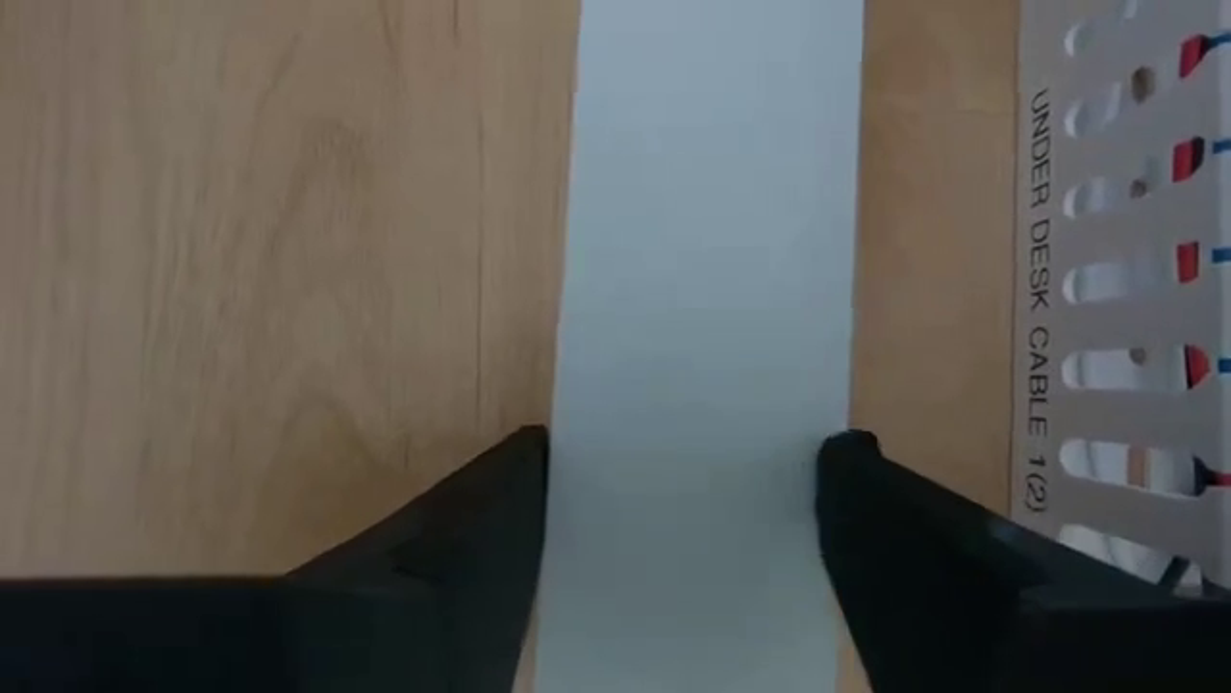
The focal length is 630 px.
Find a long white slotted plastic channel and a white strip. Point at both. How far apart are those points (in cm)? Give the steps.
Long white slotted plastic channel: pixel (1118, 426), depth: about 9.7 cm
White strip: pixel (703, 366), depth: about 10.3 cm
Gap across the image: about 6.5 cm
Depth gap = 10.3 - 9.7 = 0.6 cm
Distance = sqrt(gap across the image^2 + depth gap^2) = sqrt(6.5^2 + 0.6^2) = 6.5 cm
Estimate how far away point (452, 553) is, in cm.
6.5
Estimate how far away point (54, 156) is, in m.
0.110
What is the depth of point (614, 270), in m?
0.105
